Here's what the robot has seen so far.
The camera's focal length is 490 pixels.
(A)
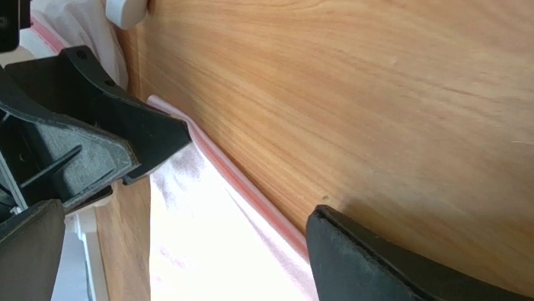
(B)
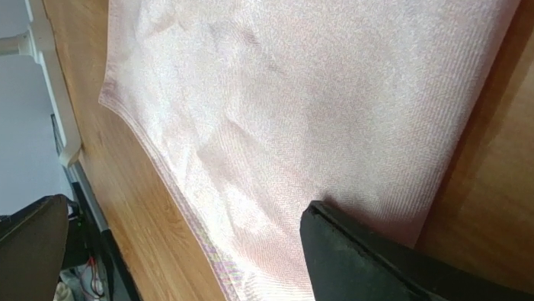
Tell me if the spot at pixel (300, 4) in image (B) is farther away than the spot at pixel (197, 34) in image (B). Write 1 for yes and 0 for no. 0
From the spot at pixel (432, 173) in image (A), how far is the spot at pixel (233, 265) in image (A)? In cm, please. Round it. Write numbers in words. Fourteen centimetres
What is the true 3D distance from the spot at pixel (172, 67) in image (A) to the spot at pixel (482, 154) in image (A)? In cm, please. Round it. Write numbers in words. Twenty-two centimetres
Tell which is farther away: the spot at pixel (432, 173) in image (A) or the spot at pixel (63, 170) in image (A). The spot at pixel (63, 170) in image (A)
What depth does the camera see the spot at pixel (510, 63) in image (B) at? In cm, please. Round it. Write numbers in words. Nine centimetres
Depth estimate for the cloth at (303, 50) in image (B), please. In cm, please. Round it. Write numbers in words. Fifteen centimetres
